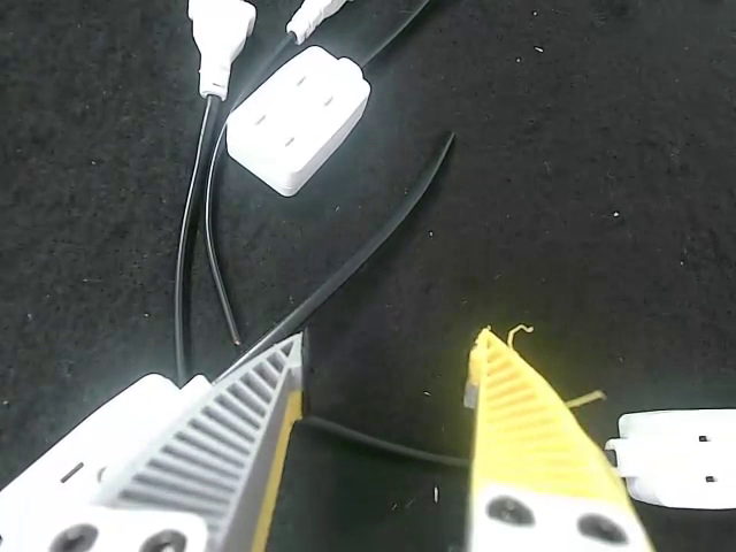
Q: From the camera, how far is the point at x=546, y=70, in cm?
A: ~22.8 cm
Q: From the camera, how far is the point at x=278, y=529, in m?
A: ~0.147 m
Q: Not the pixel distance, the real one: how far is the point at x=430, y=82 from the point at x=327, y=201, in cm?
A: ~7.2 cm
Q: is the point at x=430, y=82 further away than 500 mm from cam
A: no
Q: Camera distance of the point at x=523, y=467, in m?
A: ~0.089 m
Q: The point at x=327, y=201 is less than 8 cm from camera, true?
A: no
